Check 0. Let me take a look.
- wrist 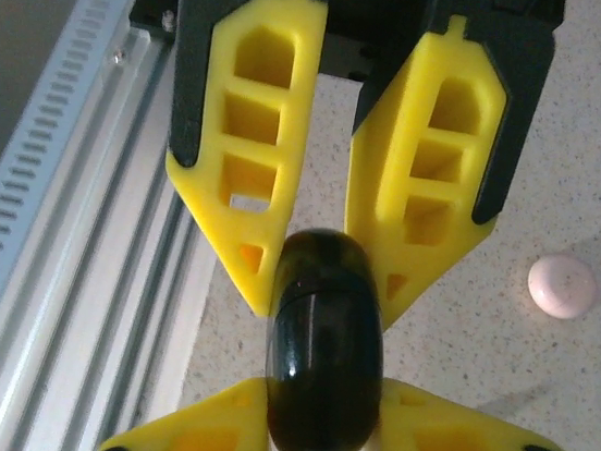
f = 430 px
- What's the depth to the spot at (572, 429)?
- 28 centimeters.
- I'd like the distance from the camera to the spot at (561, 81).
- Roughly 39 centimeters from the viewpoint.
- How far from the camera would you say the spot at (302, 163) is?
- Maybe 8 centimeters.
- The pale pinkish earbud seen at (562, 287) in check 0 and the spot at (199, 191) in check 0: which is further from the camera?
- That's the pale pinkish earbud seen at (562, 287) in check 0.
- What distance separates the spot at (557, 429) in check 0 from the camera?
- Roughly 28 centimeters from the viewpoint.
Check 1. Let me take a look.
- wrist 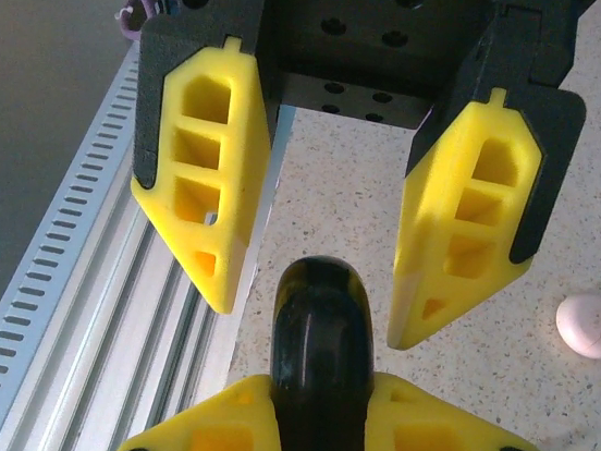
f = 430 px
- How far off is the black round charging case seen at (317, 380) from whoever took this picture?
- 7 centimeters or so.
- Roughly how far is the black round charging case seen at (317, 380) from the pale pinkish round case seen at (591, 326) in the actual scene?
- roughly 30 centimeters
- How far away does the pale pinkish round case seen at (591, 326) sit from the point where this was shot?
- Roughly 29 centimeters from the viewpoint.
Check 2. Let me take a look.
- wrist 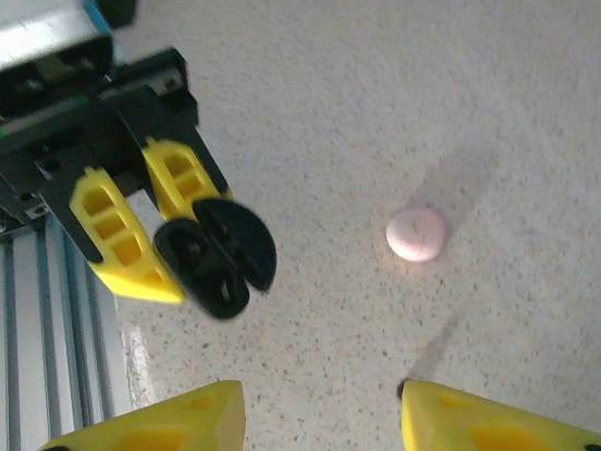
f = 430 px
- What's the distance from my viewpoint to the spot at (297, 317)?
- Estimated at 33 centimeters.
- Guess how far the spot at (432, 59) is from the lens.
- Roughly 47 centimeters from the viewpoint.
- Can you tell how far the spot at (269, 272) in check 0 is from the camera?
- Around 9 centimeters.
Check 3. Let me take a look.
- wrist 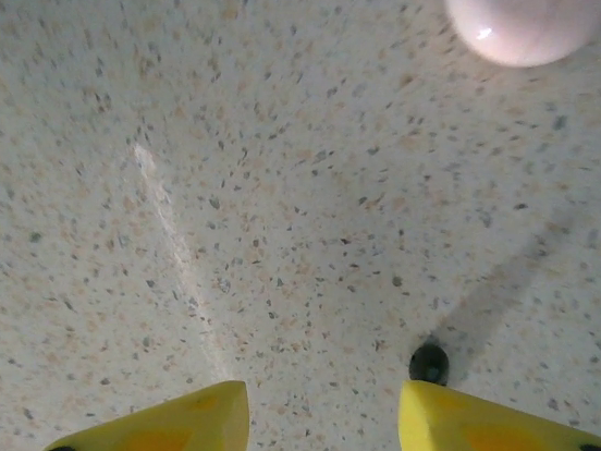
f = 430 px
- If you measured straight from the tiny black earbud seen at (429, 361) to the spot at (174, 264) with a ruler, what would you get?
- Approximately 10 centimeters.
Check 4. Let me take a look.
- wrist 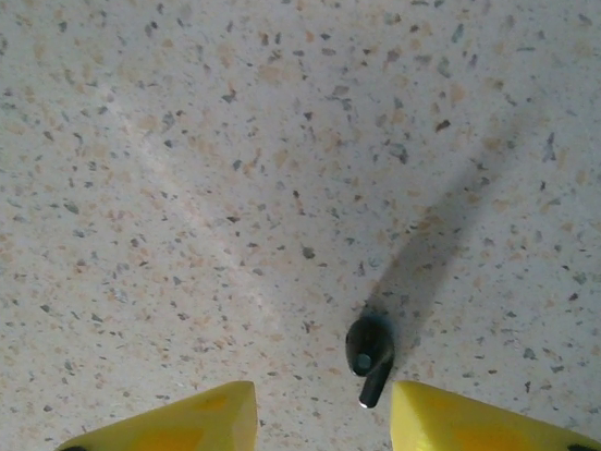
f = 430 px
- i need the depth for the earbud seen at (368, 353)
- Approximately 11 centimeters.
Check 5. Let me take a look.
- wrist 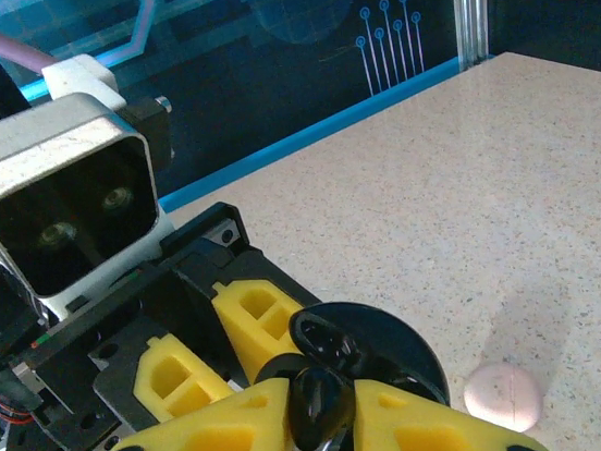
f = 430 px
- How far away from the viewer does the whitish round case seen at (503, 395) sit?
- The camera is 27 centimeters from the whitish round case seen at (503, 395).
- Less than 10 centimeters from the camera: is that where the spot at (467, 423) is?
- Yes.
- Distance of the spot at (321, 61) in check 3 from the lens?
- 15 centimeters.
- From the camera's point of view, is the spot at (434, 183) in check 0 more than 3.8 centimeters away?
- Yes.
